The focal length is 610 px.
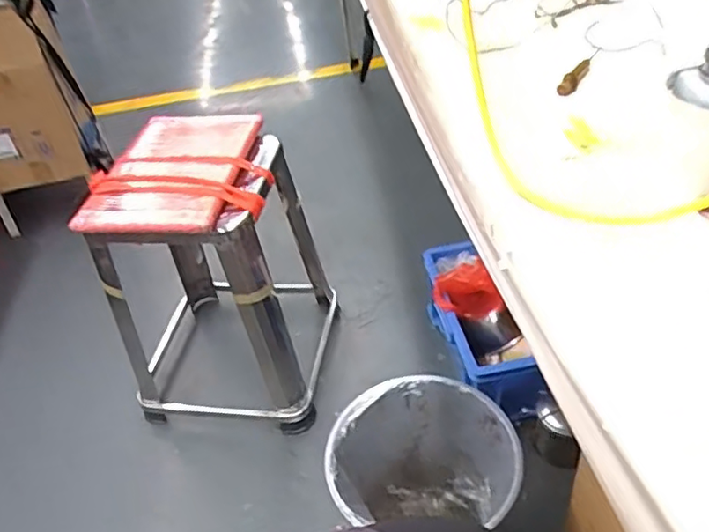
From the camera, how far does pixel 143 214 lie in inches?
39.31

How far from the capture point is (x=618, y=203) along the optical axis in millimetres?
473

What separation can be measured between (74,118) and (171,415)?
1.48 m

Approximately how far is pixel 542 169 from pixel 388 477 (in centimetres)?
72.8

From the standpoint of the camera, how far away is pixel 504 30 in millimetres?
712

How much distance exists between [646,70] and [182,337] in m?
1.24

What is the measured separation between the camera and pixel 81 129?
7.498 feet

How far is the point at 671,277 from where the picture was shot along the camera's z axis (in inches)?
15.42

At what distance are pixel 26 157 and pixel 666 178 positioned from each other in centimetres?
190.9

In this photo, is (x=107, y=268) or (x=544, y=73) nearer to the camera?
(x=544, y=73)

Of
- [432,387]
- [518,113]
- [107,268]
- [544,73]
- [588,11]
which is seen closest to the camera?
[518,113]

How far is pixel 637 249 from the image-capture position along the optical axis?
418 mm

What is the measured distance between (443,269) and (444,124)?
2.320ft

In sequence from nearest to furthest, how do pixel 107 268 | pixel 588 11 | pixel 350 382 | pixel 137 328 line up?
pixel 588 11 → pixel 107 268 → pixel 137 328 → pixel 350 382

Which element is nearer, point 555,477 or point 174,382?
point 555,477

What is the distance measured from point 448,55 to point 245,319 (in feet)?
3.33

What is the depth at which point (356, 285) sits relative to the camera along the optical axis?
155.7 cm

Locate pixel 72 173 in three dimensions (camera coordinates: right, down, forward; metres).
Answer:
(-0.877, -0.286, 1.910)

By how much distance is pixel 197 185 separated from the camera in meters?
1.06

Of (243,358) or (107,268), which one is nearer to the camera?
(107,268)

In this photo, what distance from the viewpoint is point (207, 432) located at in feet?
4.44

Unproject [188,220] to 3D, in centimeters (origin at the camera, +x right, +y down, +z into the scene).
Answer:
(-26.2, -7.1, 96.7)

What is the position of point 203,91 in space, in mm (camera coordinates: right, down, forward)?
(-675, -783, 2750)
